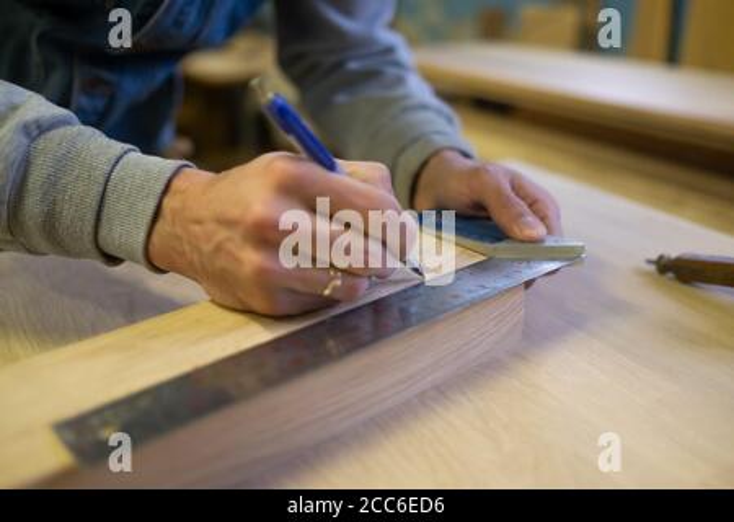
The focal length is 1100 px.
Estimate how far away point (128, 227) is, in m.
0.527
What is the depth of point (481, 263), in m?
0.579
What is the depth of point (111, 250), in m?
0.537
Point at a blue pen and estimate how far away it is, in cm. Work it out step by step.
Pixel: (304, 137)
Endpoints: (253, 80), (423, 276)
Span in the image = √((423 − 253)² + (276 − 80)²) = 259 px
True span ≈ 11.6 cm
Distance = focal length × true span ÷ span in the image = 1100 × 11.6 ÷ 259 = 49.3 cm
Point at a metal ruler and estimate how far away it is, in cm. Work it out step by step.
Pixel: (284, 358)
Endpoints: (64, 441), (568, 260)
Span in the image = √((568 − 64)² + (441 − 260)²) = 536 px
True span ≈ 23.5 cm
Distance = focal length × true span ÷ span in the image = 1100 × 23.5 ÷ 536 = 48.2 cm
